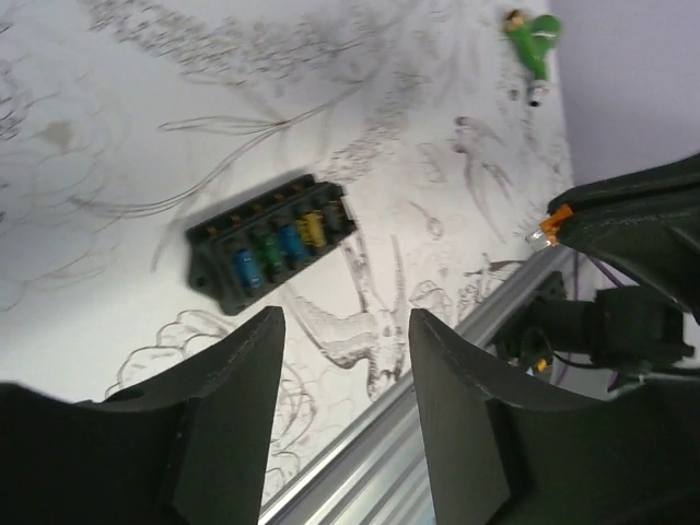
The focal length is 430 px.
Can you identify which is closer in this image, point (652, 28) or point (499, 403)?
point (499, 403)

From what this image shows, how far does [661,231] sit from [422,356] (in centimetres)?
10.0

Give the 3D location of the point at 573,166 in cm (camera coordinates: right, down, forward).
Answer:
(36.9, -16.1, 70.4)

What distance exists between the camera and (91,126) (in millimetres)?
194

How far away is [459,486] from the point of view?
8.4 cm

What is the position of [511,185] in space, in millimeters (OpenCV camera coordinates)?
(189, -93, 503)

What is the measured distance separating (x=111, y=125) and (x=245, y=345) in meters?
0.155

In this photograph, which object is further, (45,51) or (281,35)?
(281,35)

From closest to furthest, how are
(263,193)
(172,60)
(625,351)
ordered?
(172,60) < (263,193) < (625,351)

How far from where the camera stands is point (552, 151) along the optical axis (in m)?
0.603

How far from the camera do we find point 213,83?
0.778 feet

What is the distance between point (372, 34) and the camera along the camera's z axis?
1.091 feet

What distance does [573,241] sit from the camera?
6.16 inches

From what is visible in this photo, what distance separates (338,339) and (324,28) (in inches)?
8.56

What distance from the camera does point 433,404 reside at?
108 mm

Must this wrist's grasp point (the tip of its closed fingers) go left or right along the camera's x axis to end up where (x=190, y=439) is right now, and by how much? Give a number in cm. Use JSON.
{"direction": "left", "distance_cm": 1.7}

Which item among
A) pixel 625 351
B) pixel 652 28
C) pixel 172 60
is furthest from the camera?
pixel 652 28

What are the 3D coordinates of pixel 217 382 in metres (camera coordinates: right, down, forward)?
(-0.025, 0.022, 0.081)

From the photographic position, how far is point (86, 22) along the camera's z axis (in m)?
0.193

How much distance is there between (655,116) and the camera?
2.007 ft

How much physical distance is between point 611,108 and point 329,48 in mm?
532

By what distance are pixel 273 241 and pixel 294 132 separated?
0.296ft

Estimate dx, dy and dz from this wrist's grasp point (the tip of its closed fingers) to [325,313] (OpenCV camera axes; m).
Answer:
(-0.011, 0.016, 0.143)

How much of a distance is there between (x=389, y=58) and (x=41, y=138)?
0.261 meters

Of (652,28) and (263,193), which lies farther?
(652,28)

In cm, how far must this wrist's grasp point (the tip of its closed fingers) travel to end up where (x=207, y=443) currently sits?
8.4

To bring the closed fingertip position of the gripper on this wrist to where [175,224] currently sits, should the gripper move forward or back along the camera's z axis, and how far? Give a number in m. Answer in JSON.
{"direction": "forward", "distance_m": 0.071}
